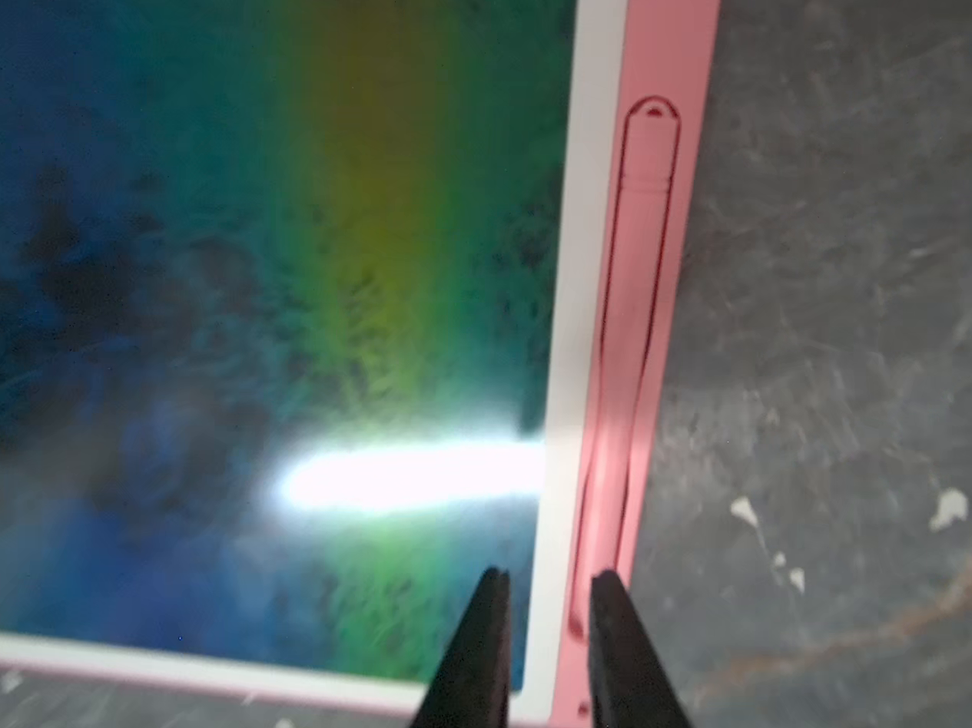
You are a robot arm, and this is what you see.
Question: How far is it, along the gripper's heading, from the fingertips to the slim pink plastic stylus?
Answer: approximately 1.4 in

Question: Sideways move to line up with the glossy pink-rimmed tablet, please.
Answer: 2.2 in to the left

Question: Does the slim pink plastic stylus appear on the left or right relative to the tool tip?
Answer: right

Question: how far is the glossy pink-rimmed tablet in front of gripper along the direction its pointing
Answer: approximately 1.5 in

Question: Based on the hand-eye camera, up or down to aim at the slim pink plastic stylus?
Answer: up

